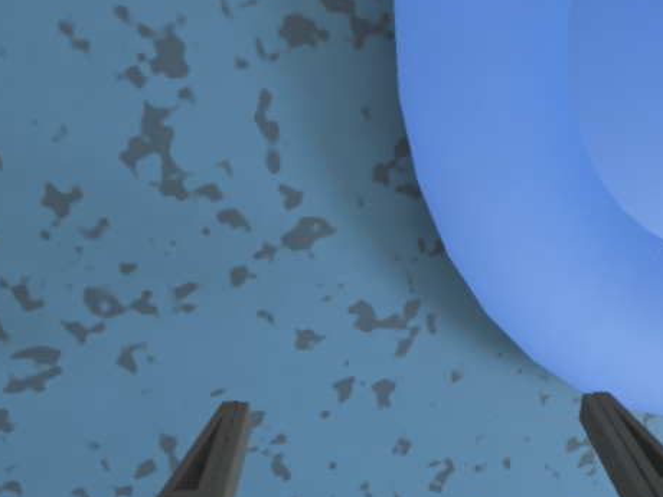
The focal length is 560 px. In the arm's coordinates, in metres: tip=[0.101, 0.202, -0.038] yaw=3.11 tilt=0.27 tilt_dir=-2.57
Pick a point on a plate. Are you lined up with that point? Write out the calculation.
Plate: pixel (632, 131)
Going straight down, the gripper lands at: (378, 345)
Gap right in the image: about 0.066 m
Gap up in the image: about 0.052 m
Image right, in the arm's axes = (cos(yaw), sin(yaw)) = (cos(3.11), sin(3.11)) = (-1.000, 0.032)
Image up, in the arm's axes = (-sin(yaw), cos(yaw)) = (-0.032, -1.000)
Move = gap right * image right + gap up * image up = 0.066 * (-1.000, 0.032) + 0.052 * (-0.032, -1.000) = (-0.068, -0.050) m
New position = tip + move = (0.101, 0.202) + (-0.068, -0.050) = (0.033, 0.152) m
Distance to move = sqrt((-0.068)^2 + (-0.050)^2) = 0.084 m
Lined up (within 0.02 m)? 0.084 >= 0.02, so no
